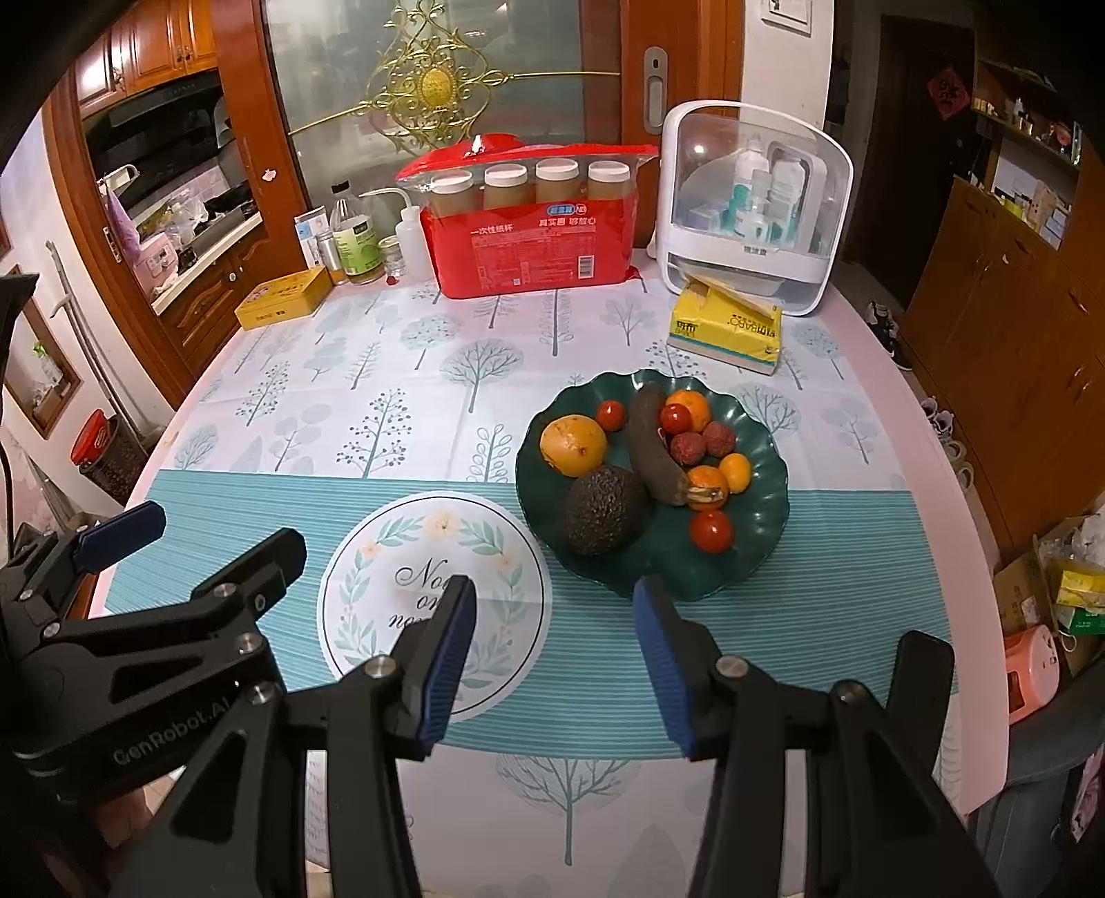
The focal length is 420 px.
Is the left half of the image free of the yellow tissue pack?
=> yes
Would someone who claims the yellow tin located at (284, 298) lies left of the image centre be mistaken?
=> no
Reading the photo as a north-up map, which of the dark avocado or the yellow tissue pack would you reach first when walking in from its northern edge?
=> the yellow tissue pack
